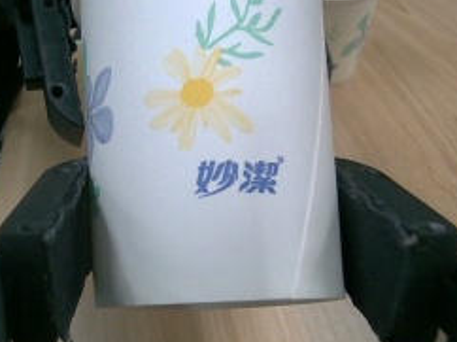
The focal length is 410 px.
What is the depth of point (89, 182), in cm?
8.6
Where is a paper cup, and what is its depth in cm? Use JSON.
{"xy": [216, 229], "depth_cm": 7.2}
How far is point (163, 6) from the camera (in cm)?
7.7
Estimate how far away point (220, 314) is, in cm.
22.6
